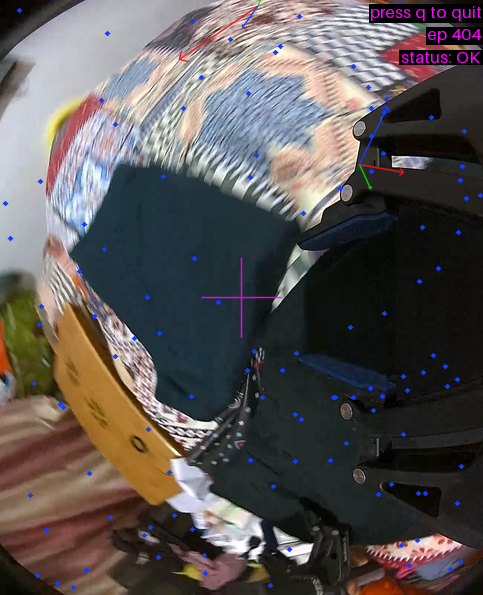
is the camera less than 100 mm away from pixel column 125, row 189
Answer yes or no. No
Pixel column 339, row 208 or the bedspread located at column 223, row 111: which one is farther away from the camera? Out of pixel column 339, row 208 and the bedspread located at column 223, row 111, the one further from the camera is the bedspread located at column 223, row 111.
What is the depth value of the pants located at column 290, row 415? The pants located at column 290, row 415 lie at roughly 182 mm from the camera.
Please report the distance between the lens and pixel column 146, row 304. By my estimate, pixel column 146, row 304 is 260 mm from the camera.
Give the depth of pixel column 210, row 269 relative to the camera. The estimated depth of pixel column 210, row 269 from the camera is 198 mm.
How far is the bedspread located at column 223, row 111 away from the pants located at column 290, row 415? From the bedspread located at column 223, row 111 to the pants located at column 290, row 415 it is 284 mm.
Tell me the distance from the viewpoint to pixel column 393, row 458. In this image, the depth of pixel column 393, row 458 is roughly 54 mm.
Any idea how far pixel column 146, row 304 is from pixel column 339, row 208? Between pixel column 146, row 304 and pixel column 339, row 208, the distance is 242 mm.
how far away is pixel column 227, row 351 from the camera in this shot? Seen from the camera, pixel column 227, row 351 lies at a depth of 216 mm.
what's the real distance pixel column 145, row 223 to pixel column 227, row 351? The real-world distance between pixel column 145, row 223 and pixel column 227, row 351 is approximately 185 mm.
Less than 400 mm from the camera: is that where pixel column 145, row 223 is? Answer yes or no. Yes
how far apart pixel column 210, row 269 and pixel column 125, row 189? The estimated distance from pixel column 125, row 189 to pixel column 210, row 269 is 194 mm.
